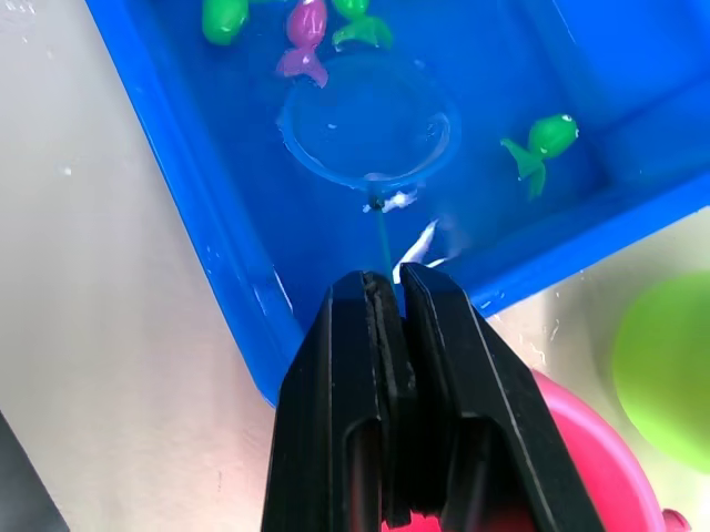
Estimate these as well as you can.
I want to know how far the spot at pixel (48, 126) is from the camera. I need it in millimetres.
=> 195 millimetres
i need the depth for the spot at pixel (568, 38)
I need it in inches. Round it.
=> 8 inches
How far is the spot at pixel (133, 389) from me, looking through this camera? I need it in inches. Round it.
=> 7 inches
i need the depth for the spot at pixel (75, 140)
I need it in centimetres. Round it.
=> 19 centimetres
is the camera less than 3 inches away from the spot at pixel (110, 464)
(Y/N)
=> N
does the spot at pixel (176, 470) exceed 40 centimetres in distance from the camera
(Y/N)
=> N
